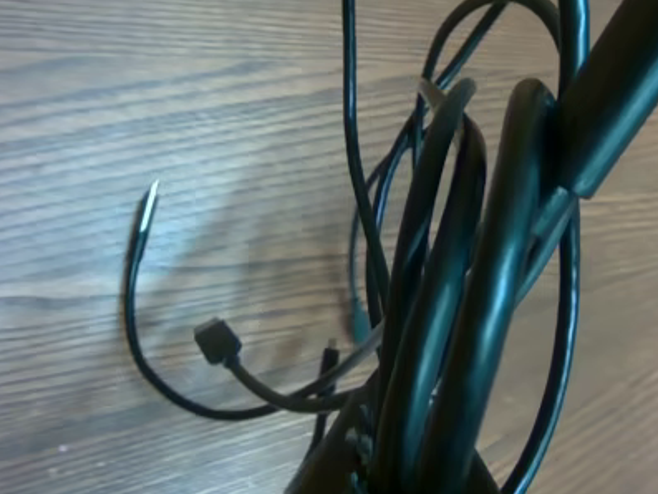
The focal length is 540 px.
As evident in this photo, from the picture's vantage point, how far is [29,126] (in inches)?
11.90

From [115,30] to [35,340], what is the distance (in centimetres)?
17.4

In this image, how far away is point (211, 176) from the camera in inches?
13.12

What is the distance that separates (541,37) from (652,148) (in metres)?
0.167

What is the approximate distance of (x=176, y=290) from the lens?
31.9 cm

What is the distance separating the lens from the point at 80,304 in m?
0.301

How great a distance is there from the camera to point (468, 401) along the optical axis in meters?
0.067

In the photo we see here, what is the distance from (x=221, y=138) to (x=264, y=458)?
0.628 ft

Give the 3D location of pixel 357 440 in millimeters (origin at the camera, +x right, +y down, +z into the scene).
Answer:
(4, 26, 75)

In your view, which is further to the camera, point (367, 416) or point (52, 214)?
point (52, 214)

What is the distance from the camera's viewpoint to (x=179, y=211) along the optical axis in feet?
1.065

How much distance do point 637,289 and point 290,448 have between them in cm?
34.4

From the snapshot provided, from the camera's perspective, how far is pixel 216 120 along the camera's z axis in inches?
13.33

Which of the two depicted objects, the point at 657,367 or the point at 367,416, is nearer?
the point at 367,416

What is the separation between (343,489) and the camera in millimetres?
63

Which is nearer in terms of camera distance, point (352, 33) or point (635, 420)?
point (352, 33)

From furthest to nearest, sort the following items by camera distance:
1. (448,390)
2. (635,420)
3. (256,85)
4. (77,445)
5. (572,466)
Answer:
(635,420)
(572,466)
(256,85)
(77,445)
(448,390)

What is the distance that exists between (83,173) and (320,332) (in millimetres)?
161

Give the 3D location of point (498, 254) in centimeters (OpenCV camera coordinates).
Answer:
(2.2, 0.1, 6.8)

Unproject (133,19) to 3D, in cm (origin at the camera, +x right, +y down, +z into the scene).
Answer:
(-11.2, -13.3, 32.8)

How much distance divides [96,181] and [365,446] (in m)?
0.275

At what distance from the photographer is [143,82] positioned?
0.325m

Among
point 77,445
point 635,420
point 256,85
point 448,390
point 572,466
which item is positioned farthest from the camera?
point 635,420
